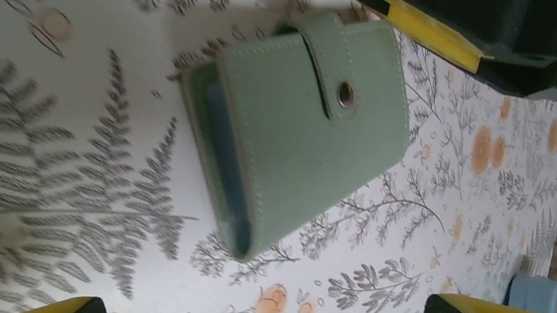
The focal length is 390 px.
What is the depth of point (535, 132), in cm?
40.3
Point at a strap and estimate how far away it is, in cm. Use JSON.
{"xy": [321, 31], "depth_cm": 14.0}
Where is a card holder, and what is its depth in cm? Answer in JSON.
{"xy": [299, 111], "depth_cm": 13.4}
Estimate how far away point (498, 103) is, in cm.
32.2
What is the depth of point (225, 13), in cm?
13.6
